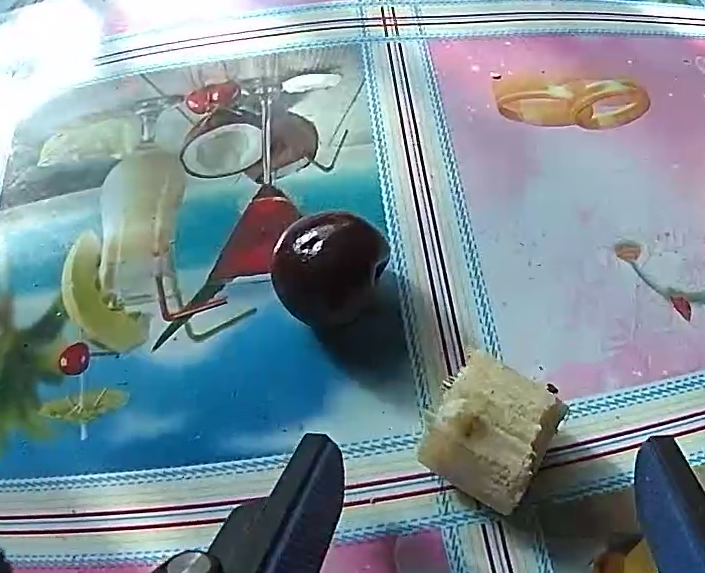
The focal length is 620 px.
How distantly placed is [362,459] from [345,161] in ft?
0.277

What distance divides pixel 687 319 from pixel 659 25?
12.7 cm

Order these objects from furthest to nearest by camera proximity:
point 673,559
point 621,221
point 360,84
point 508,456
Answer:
1. point 360,84
2. point 621,221
3. point 508,456
4. point 673,559

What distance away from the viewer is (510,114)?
0.183 metres

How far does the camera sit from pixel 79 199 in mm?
175

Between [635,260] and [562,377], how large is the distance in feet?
0.141

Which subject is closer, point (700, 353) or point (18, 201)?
point (700, 353)

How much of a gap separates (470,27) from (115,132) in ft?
0.413

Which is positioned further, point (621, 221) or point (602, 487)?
point (621, 221)

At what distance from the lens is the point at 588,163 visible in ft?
0.571

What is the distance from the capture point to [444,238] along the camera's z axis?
6.48 inches

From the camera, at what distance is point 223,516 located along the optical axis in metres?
0.135

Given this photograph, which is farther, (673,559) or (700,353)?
(700,353)

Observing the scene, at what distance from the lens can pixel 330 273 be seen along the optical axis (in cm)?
13.8

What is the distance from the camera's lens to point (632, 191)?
170mm

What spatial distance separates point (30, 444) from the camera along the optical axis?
144 millimetres

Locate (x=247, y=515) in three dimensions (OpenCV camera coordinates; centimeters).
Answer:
(-1.8, 3.7, 9.5)

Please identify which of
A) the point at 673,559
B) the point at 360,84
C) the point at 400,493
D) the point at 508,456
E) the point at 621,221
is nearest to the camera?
the point at 673,559

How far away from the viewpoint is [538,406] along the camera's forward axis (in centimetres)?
12.0

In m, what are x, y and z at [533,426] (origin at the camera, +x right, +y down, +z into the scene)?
(0.035, 0.028, 0.116)

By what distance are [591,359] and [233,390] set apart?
0.090 m

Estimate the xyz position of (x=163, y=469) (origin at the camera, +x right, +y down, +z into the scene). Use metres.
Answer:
(-0.047, 0.043, 0.141)
